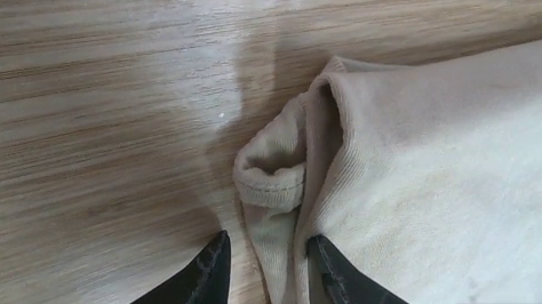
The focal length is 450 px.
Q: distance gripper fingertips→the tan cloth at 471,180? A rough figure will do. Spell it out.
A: Eight centimetres
